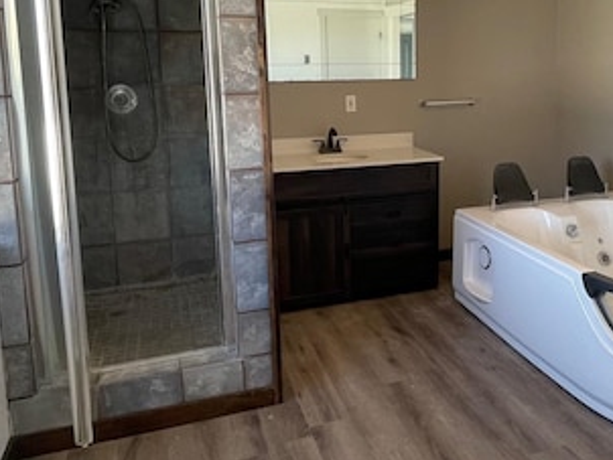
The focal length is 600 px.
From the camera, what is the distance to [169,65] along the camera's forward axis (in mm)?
3309

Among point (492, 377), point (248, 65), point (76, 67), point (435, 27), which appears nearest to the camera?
point (248, 65)

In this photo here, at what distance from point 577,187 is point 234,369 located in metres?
2.45

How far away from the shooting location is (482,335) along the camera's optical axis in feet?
10.4

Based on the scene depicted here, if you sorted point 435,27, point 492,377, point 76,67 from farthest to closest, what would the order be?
point 435,27
point 76,67
point 492,377

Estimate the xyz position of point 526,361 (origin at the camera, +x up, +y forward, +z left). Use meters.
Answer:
(-0.63, 2.87, -1.07)

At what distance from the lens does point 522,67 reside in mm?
4060

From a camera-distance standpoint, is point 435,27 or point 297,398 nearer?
point 297,398

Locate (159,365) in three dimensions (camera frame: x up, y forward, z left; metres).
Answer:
(-0.52, 2.63, 0.56)

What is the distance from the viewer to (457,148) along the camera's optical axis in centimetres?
411

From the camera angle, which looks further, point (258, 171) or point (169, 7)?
point (169, 7)

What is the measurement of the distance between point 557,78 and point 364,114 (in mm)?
1512

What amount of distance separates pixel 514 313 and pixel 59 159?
84.8 inches

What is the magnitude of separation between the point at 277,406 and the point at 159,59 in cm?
189

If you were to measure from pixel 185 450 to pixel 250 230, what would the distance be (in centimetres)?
85

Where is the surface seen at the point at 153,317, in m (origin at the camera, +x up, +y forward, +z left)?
(-0.37, 2.96, 0.67)

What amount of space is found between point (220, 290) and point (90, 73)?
1.46 m

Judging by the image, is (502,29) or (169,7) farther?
(502,29)

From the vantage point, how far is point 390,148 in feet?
13.0

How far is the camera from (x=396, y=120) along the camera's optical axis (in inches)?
156

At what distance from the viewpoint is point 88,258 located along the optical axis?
3214 mm

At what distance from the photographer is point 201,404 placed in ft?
8.73

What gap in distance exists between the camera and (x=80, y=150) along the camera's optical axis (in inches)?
125
